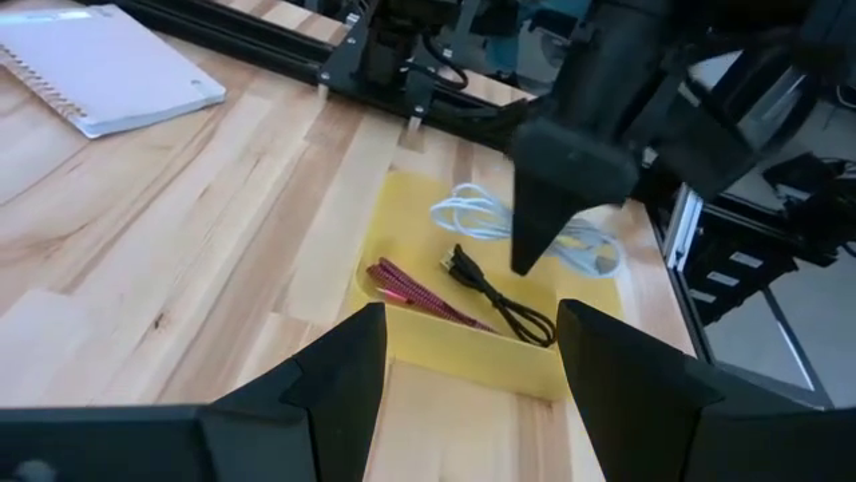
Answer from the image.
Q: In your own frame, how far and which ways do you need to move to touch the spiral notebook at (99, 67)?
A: Left 31 centimetres, then up 7 centimetres, then forward 32 centimetres.
